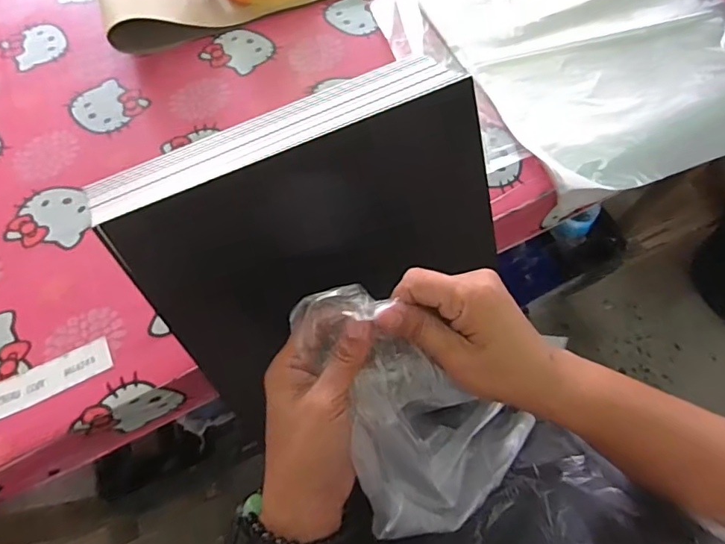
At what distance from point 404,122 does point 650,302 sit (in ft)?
2.95

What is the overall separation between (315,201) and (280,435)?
1.795 ft

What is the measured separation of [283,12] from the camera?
64.3cm

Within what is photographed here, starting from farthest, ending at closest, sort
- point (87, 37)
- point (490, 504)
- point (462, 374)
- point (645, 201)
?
point (645, 201) → point (87, 37) → point (490, 504) → point (462, 374)

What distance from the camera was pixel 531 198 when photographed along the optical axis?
495 mm

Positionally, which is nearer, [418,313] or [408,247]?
[418,313]

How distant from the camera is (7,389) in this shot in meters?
0.47

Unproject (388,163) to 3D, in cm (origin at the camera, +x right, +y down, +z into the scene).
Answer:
(4.3, -16.7, 76.5)

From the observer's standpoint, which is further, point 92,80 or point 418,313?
point 92,80

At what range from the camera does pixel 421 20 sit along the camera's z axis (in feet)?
1.96

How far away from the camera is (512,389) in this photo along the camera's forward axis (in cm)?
29.3

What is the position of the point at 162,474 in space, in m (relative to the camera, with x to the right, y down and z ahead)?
(-0.360, 0.365, 1.009)

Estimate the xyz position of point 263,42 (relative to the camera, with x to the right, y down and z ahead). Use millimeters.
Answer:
(-120, -285, 620)

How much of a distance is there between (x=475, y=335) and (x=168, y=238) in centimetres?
52.2

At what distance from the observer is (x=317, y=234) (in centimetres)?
81.3

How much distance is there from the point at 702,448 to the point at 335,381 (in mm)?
223

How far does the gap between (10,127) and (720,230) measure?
1.40 meters

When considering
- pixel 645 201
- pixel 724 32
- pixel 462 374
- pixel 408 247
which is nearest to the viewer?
pixel 462 374

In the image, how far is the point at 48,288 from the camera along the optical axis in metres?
0.50

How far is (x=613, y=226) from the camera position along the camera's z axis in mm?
1031

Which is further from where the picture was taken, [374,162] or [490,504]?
[374,162]

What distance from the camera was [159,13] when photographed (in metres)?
0.62

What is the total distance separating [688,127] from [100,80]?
2.217 ft
